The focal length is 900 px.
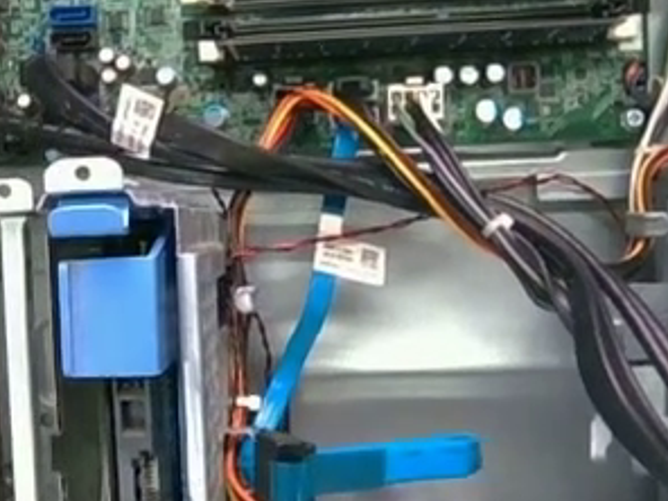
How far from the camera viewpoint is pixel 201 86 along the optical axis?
1.088 feet

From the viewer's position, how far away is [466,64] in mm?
328

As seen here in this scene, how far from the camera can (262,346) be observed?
334mm

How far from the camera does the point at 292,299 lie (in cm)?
35.1

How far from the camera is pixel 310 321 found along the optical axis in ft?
0.943

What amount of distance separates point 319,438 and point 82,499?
16.5 cm

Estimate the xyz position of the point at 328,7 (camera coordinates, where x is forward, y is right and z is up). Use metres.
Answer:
(0.326, -0.003, 0.087)

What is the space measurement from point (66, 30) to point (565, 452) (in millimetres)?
249

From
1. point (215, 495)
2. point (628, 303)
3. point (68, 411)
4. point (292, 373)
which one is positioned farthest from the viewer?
point (292, 373)

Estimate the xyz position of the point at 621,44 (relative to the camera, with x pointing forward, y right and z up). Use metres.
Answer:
(0.333, 0.102, 0.074)

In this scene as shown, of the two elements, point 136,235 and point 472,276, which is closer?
point 136,235

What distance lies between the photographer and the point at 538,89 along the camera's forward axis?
0.331 m

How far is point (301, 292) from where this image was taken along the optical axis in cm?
35.2

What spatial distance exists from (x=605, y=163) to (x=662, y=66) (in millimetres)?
39

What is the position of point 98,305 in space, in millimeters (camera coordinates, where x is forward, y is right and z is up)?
(193, -52, -12)

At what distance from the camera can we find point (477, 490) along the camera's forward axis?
13.95 inches

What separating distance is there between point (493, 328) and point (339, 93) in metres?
0.112

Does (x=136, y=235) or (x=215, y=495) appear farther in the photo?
(x=215, y=495)

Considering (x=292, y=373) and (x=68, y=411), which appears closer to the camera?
(x=68, y=411)

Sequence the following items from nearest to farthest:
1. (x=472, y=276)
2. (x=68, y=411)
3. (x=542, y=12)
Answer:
(x=68, y=411)
(x=542, y=12)
(x=472, y=276)

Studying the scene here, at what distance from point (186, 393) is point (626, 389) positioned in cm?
11.1

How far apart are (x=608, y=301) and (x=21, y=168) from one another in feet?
0.706

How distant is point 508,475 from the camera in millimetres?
354
